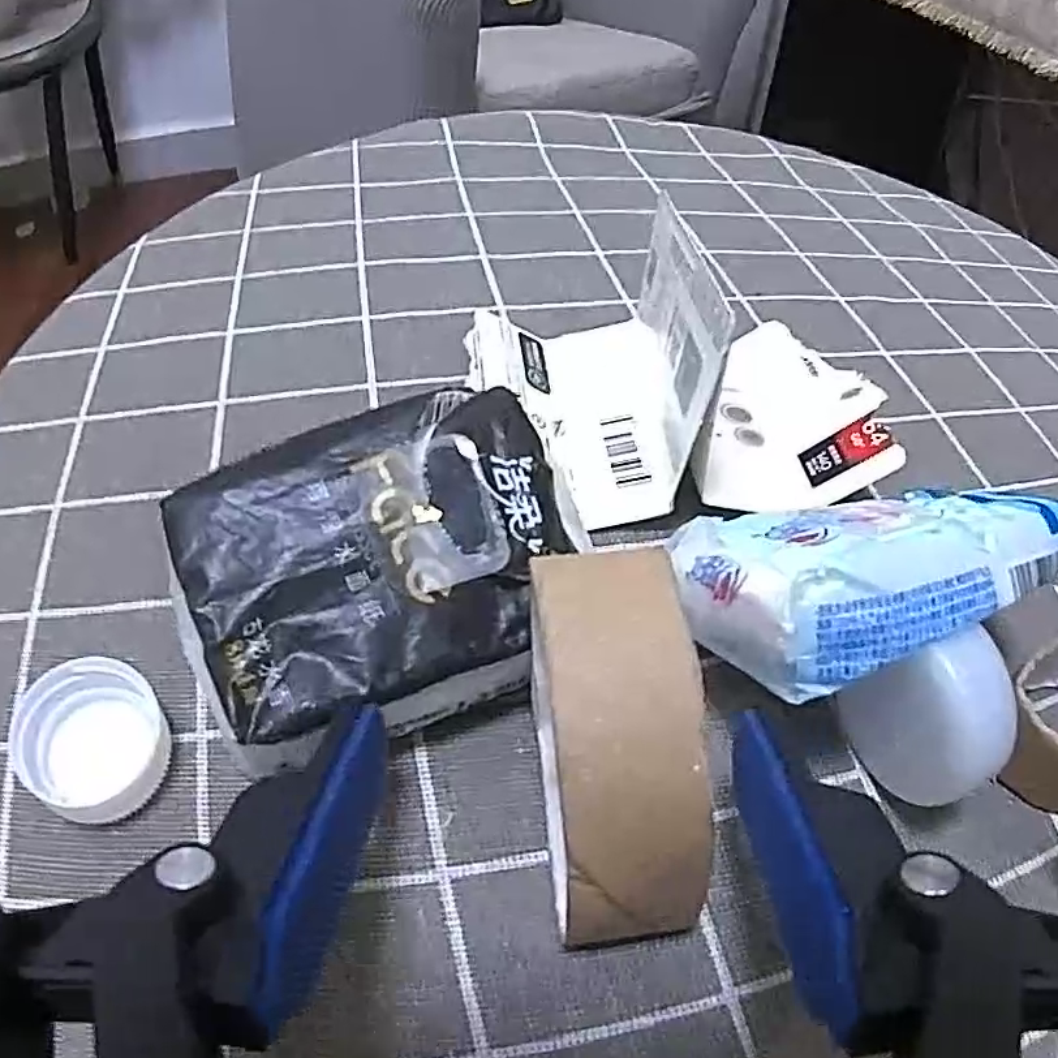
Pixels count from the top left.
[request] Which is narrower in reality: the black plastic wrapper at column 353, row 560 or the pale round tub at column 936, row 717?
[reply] the pale round tub
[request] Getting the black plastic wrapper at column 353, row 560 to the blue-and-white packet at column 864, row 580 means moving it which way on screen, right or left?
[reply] right
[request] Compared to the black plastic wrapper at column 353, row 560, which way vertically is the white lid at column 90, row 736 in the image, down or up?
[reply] down
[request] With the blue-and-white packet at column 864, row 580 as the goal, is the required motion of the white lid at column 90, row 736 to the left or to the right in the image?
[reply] right
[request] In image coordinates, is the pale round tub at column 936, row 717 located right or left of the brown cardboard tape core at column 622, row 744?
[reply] right
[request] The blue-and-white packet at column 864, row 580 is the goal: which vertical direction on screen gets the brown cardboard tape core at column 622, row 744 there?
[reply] up
